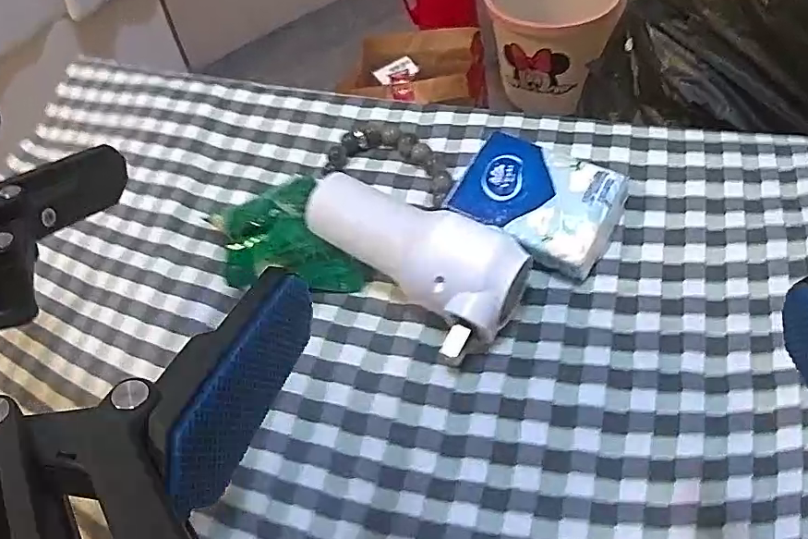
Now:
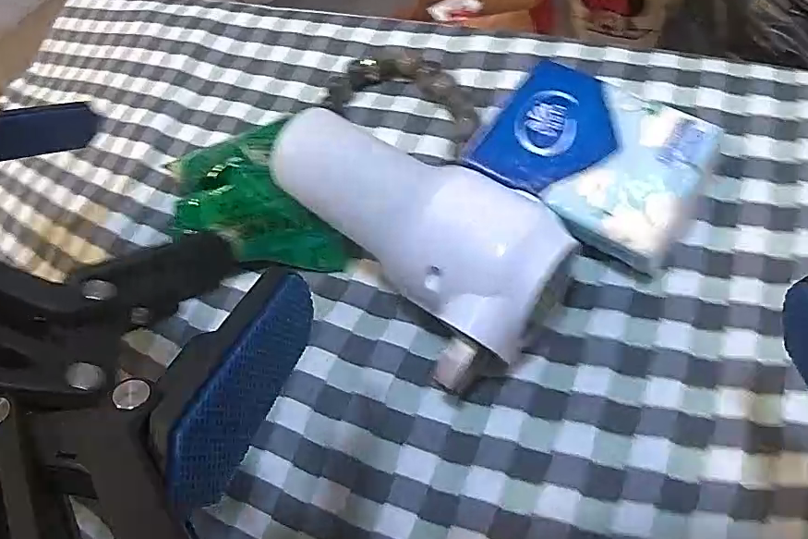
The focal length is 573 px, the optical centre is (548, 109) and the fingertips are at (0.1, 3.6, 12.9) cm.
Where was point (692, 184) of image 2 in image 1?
[607, 216]
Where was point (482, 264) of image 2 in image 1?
[471, 273]
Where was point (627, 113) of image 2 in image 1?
[559, 169]
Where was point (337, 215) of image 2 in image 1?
[360, 250]
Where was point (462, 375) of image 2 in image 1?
[460, 352]
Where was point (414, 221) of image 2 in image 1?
[420, 250]
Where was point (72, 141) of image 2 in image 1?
[107, 203]
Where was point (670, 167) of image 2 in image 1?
[592, 205]
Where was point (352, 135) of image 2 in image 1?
[365, 193]
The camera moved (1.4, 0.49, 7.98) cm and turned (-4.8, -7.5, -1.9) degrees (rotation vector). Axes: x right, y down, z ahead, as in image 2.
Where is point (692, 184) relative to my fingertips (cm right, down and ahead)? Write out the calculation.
In image 1: (607, 216)
Lens distortion: too large to triangulate
Depth ≈ 17.3 cm
Right of the camera ≈ 4.5 cm
Down from the camera ≈ 2.3 cm
Offset = (right, down, depth) - fingertips = (4.5, 2.3, 17.3) - (0.1, 3.6, 12.9) = (4.4, -1.3, 4.4) cm
Between the fingers? no
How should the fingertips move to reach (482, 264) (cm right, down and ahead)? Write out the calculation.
In image 1: (471, 273)
Lens distortion: small
Corrected for the turn = (471, 273) rotated by (4.8, 7.5, 1.9) degrees = (543, 220)
Shift in x = 543 - 482 = 61 px
Pixels from centre = 543 - 548 = -5 px
Depth = (focal length * move right - pixels from centre * move ahead) / shift = (573 * 1.4 - (-5) * 7.98) / 61 = (802.2 - (-39.9)) / 61 = 842.1 / 61 = 13.8 cm
Right of the camera = (x - centre x) * depth / focal length = (482 - 548) * 13.8 / 573 = -1.6 cm
Down from the camera = (y - centre y) * depth / focal length = (264 - 109) * 13.8 / 573 = 3.7 cm
Offset = (right, down, depth) - fingertips = (-1.6, 3.7, 13.8) - (0.1, 3.6, 12.9) = (-1.7, 0.1, 0.9) cm
Between the fingers? maybe
